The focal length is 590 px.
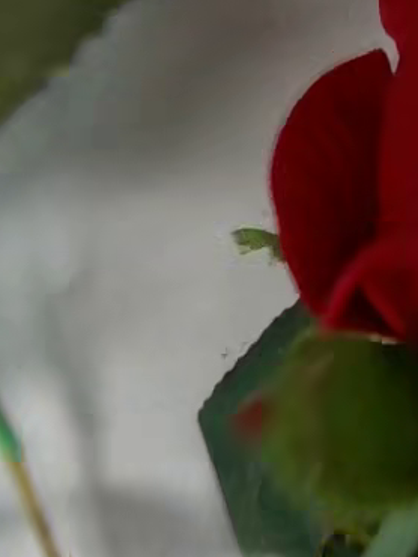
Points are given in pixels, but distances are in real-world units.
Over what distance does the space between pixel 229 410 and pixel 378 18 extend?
0.221ft

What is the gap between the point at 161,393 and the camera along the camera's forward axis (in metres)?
0.11

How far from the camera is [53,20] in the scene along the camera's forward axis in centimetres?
9.0

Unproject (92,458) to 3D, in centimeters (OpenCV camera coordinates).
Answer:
(-2.3, 3.5, 11.7)

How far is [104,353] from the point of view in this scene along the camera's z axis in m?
0.11

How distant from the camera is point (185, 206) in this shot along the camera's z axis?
9.4 cm

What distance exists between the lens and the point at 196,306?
100 mm

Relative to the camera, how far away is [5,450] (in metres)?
0.12

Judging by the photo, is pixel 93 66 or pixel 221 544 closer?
pixel 93 66

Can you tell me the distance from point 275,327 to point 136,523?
0.05 meters

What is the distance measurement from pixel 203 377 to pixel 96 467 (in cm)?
3.1

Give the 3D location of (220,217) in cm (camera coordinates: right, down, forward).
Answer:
(0.2, -1.0, 9.3)

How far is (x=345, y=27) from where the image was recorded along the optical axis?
0.260 ft

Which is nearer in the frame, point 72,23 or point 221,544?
point 72,23

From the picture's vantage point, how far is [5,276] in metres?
0.11

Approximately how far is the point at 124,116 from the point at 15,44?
0.069ft

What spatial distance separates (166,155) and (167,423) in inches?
1.97

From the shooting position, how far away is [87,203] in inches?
3.86

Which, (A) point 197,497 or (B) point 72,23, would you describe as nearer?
(B) point 72,23

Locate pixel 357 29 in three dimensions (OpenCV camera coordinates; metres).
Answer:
(0.020, -0.034, 0.079)
